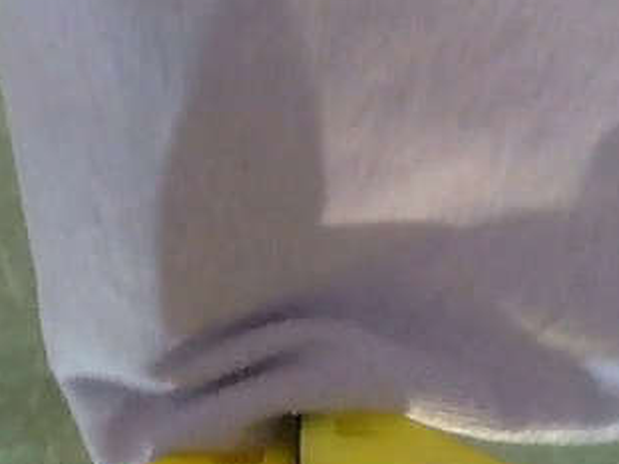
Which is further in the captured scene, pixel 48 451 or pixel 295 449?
pixel 48 451

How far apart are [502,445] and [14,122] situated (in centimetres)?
8.1

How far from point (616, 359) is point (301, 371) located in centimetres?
4.3

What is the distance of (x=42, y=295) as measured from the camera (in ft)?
0.354

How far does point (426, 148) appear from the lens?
0.101 m

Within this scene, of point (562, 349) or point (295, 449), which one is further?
point (562, 349)

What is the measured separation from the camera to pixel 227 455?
8.0cm

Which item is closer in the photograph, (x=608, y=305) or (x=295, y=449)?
(x=295, y=449)

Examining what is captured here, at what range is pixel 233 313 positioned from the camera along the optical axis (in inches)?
4.03

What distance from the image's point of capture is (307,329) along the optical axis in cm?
10.2

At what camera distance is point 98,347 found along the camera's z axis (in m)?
0.106

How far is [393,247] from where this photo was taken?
0.341 ft

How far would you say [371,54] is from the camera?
9.8cm

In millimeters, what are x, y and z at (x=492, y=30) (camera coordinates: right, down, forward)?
(23, -26, 98)

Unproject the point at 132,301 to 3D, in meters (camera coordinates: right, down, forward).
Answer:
(-0.023, 0.009, 0.103)

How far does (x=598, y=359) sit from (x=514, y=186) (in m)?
0.026

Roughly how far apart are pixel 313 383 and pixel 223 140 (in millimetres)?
32

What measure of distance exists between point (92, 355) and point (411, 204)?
0.154ft

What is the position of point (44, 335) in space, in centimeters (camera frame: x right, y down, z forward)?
(-3.7, 1.4, 11.0)

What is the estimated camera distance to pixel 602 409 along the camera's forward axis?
0.110 m
